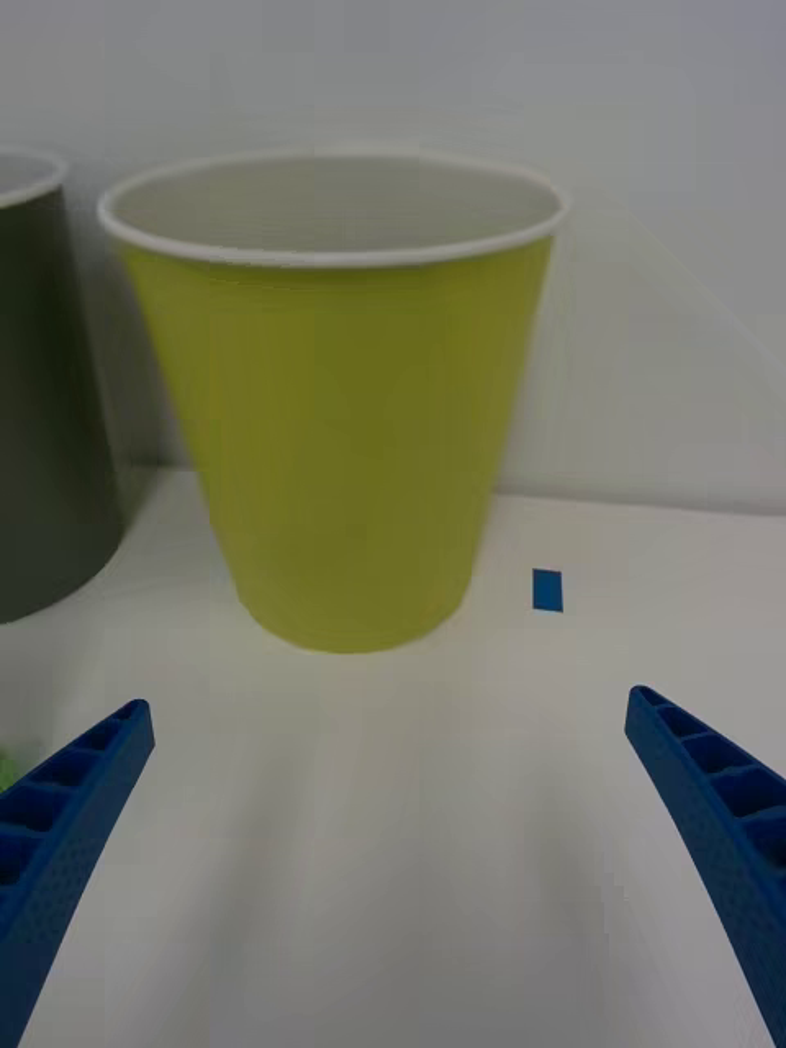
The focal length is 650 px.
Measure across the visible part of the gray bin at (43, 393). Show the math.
Real size: about 24.2 cm
Edge pixels: (62, 167), (62, 598)
Apparent size = 598 - 167 = 431 px
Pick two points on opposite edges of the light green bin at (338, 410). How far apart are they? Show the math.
Real size: about 28.0 cm
Edge pixels: (274, 633), (339, 151)
Apparent size = sqrt((339 - 274)^2 + (633 - 151)^2) = 486 px
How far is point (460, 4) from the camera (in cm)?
32.0
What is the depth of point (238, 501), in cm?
31.1
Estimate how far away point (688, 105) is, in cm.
33.3
